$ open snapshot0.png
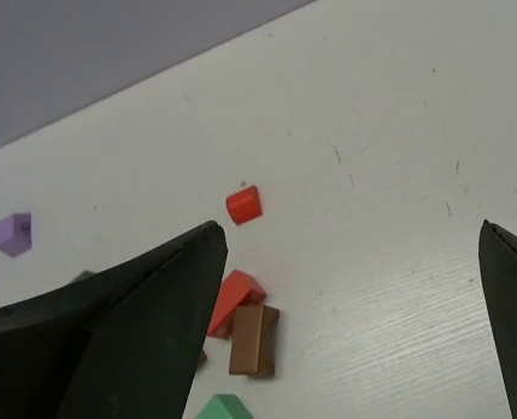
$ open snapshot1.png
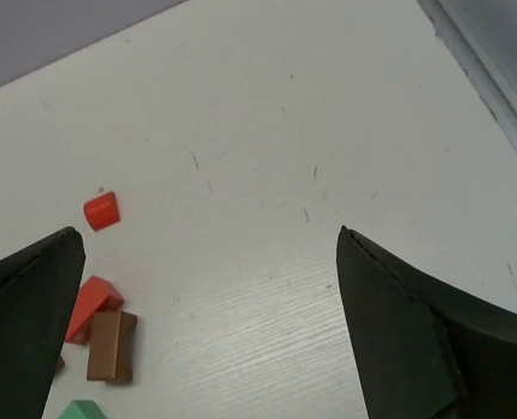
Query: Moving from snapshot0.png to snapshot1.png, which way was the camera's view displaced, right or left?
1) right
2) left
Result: 1
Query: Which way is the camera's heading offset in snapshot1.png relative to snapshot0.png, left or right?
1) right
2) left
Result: 1
